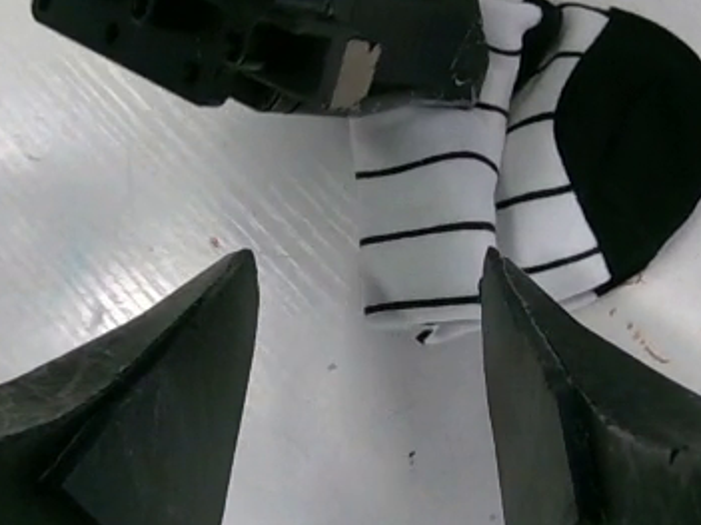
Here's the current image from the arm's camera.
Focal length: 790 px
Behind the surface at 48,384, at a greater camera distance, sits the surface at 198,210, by 12.0 cm.
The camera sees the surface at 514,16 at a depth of 17.3 cm.
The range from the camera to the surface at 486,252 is 16.4 cm.
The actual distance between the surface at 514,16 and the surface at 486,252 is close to 5.5 cm.
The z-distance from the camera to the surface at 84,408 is 8.0 cm.
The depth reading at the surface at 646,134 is 18.2 cm.
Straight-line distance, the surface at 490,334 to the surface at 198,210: 10.2 cm.
